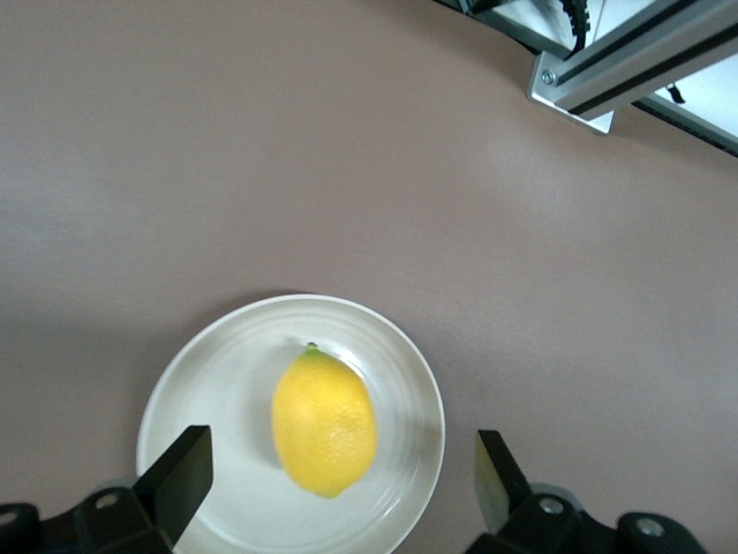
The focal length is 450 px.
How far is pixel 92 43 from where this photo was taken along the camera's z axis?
27.9 centimetres

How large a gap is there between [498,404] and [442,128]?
0.220 meters

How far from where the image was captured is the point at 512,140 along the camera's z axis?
359 millimetres

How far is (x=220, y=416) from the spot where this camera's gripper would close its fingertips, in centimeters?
15.4

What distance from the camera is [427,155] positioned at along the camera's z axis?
0.339 meters

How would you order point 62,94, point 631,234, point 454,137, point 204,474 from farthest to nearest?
point 631,234 > point 454,137 > point 62,94 > point 204,474

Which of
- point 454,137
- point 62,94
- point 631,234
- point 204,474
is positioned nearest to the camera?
point 204,474

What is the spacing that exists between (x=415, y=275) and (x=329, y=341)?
82mm

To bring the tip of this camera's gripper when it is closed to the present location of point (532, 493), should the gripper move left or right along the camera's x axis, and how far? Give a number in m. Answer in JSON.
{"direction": "right", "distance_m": 0.051}

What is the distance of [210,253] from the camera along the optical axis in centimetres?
29.7

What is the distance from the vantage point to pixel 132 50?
285 mm

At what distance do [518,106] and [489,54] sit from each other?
0.047m

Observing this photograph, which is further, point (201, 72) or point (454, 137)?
point (454, 137)

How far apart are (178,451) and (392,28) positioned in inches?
12.71

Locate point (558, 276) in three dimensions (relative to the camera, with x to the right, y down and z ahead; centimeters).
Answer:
(15.4, -0.5, 36.9)

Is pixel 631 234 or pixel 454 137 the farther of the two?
pixel 631 234

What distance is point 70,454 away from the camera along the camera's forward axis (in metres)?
0.275

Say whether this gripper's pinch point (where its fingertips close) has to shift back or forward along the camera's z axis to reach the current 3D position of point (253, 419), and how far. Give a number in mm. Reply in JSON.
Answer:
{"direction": "forward", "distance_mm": 130}

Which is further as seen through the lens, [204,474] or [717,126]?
[717,126]

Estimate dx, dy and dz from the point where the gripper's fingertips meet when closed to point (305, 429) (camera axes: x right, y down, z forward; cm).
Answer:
(-2.8, 2.1, 8.7)

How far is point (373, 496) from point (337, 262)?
16.6 centimetres

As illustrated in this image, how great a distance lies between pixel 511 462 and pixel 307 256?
0.218 m

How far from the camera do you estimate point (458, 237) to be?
0.345 m

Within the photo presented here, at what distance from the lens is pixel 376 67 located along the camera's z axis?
1.080 feet

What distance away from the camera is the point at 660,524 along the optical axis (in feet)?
0.309

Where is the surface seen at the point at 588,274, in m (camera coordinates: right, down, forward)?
(0.183, -0.007, 0.377)

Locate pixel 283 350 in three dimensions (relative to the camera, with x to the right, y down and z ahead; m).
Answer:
(-0.060, 0.046, 0.299)
